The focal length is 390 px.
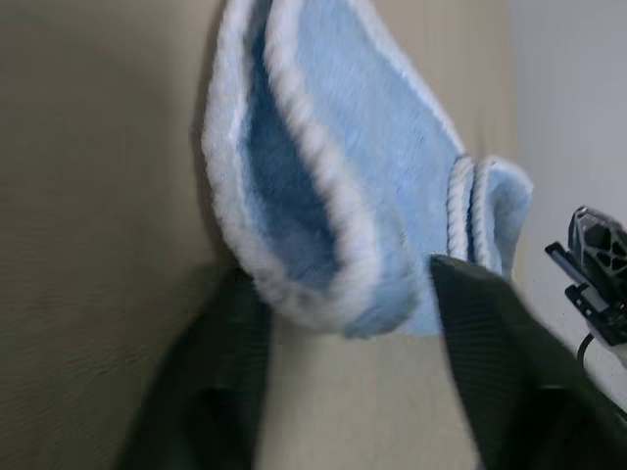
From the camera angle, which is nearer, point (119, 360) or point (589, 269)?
point (119, 360)

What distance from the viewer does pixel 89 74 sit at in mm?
69

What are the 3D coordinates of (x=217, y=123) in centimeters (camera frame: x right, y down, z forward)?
(-2.1, -2.4, 8.3)

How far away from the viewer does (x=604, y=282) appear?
8.74 inches

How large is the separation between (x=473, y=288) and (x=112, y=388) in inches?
2.78

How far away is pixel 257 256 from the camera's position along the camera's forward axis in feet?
0.262

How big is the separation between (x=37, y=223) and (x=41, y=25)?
3.3 cm

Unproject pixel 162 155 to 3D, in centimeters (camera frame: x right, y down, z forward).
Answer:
(-3.1, -1.6, 7.8)

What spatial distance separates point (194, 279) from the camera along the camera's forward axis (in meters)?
0.080

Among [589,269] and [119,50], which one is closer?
[119,50]

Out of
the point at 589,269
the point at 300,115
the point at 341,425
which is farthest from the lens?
the point at 589,269

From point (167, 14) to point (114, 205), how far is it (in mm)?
43

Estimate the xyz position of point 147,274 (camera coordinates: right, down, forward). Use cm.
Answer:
(-3.2, 0.7, 7.4)

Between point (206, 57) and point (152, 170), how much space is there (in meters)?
0.031

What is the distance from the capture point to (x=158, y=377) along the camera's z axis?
0.066 m

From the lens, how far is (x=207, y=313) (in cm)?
7.5

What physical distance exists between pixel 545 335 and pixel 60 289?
3.25 inches

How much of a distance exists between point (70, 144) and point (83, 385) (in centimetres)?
4.1

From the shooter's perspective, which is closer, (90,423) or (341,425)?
(90,423)

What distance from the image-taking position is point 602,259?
0.716ft

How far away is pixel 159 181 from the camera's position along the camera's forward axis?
77mm

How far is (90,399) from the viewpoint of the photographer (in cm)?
6.6

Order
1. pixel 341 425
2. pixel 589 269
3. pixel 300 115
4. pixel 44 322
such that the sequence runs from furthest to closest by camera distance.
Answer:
pixel 589 269, pixel 341 425, pixel 300 115, pixel 44 322
